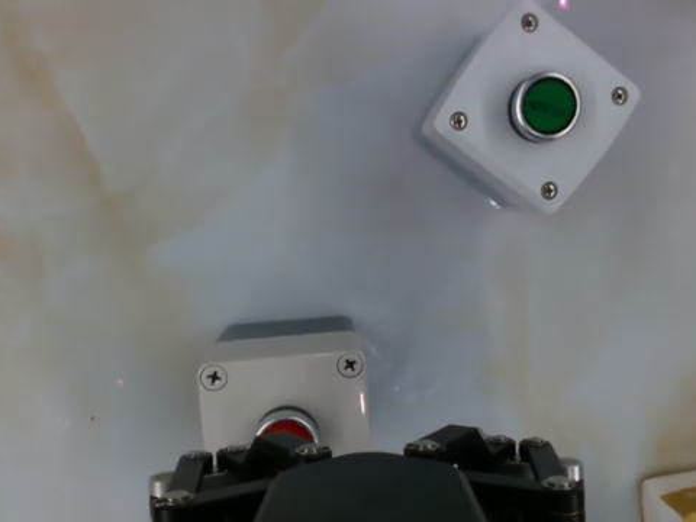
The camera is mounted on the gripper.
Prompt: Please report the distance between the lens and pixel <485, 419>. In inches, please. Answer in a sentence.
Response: The distance between the lens and pixel <485, 419> is 15.3 in.

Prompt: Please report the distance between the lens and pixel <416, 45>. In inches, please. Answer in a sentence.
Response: The distance between the lens and pixel <416, 45> is 14.2 in.

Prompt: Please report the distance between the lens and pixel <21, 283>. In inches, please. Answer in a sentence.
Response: The distance between the lens and pixel <21, 283> is 14.4 in.

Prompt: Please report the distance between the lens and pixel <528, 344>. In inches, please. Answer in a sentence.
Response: The distance between the lens and pixel <528, 344> is 15.1 in.

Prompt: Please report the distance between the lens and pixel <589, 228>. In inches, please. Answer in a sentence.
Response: The distance between the lens and pixel <589, 228> is 14.9 in.

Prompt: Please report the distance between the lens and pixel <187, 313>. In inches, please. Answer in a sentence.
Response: The distance between the lens and pixel <187, 313> is 14.6 in.

